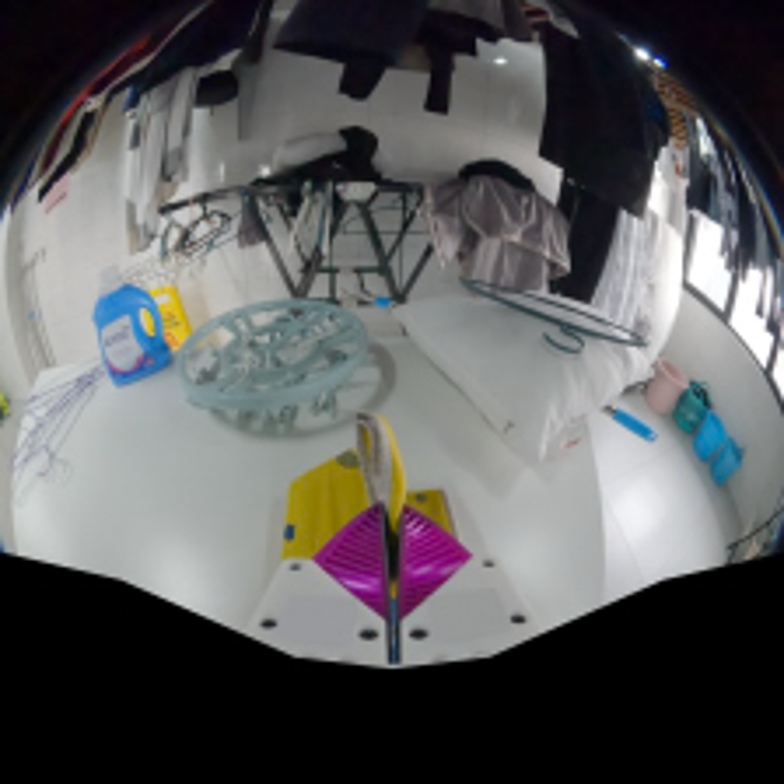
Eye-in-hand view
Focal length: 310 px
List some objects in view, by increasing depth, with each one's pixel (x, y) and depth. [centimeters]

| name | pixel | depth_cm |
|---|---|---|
| white pillow | [526, 390] | 34.9 |
| wire clothes hanger | [575, 334] | 39.2 |
| blue handled brush | [628, 421] | 46.3 |
| black metal rack | [274, 194] | 81.2 |
| gray garment | [498, 232] | 86.7 |
| black garment | [593, 218] | 89.8 |
| black garment | [498, 169] | 93.2 |

